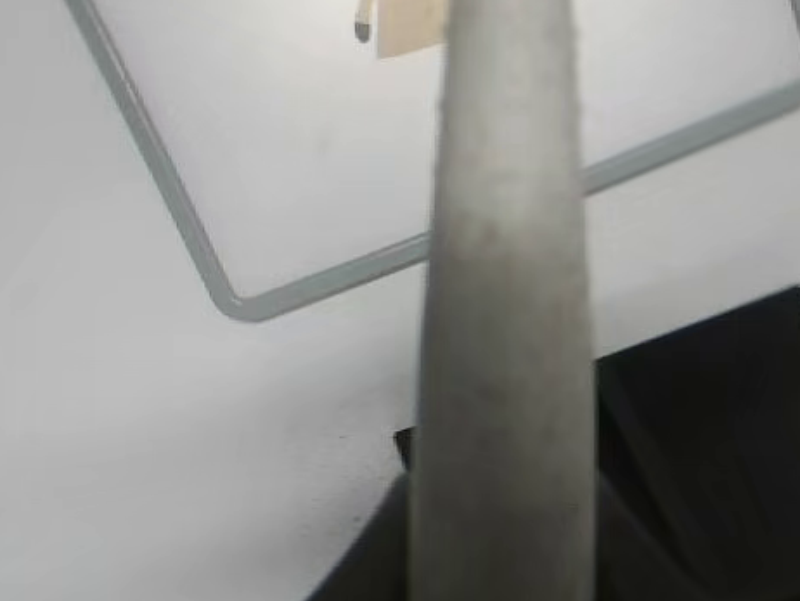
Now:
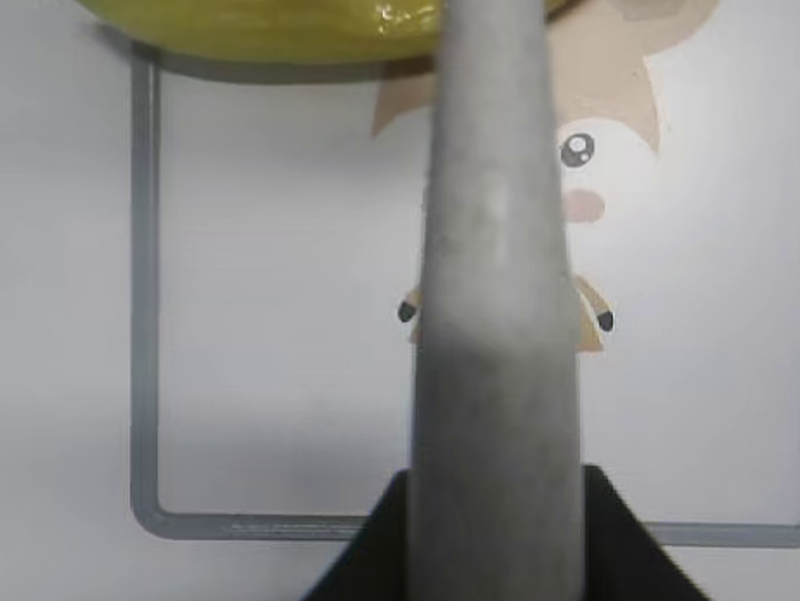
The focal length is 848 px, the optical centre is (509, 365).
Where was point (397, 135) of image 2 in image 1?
out of view
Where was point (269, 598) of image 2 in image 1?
[355, 350]
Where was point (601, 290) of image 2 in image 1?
out of view
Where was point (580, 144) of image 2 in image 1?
out of view
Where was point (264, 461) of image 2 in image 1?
[306, 223]
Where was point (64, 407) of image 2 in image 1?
[115, 227]
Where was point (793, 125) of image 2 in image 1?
out of view
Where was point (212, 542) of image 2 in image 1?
[288, 315]
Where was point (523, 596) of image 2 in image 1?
moved
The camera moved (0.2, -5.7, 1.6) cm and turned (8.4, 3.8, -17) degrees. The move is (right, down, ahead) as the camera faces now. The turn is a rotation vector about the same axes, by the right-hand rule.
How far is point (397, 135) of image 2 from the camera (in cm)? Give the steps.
Same point in image 1: out of view, so can't triangulate
Estimated depth ~ 25.7 cm
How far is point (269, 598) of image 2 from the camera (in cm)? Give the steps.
Same point in image 1: (355, 350)
Lens distortion: small
With the camera's turn undone = (355, 350) rotated by (-8.4, -3.8, 17) degrees = (289, 420)
Parallax in y = 420 - 598 = -178 px
Pixels from centre = 420 - 365 = 55 px
Depth = (focal length * move down - pixels from centre * move ahead) / parallax = (848 * (-5.7) - 55 * 1.6) / (-178) = (-4833.6 - 88) / (-178) = -4921.6 / (-178) = 27.6 cm
